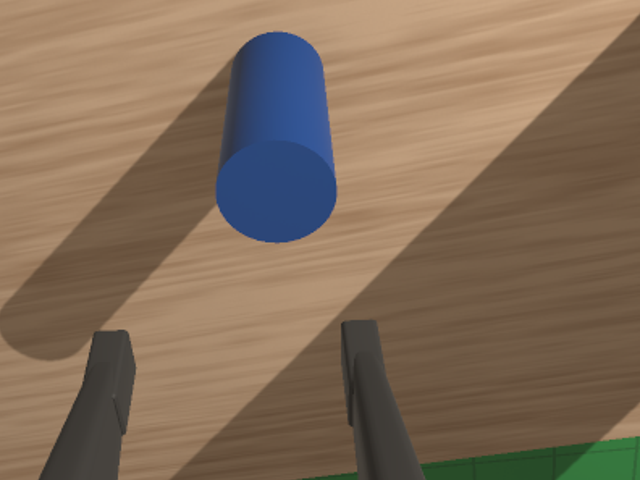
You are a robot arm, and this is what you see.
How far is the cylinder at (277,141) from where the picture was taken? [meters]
0.174 m

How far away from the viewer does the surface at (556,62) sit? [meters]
0.238 m

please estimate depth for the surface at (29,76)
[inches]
9.2 in

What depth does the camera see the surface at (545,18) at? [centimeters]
23.0 cm

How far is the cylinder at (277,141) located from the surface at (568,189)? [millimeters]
129 mm

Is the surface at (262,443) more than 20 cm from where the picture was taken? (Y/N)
Y

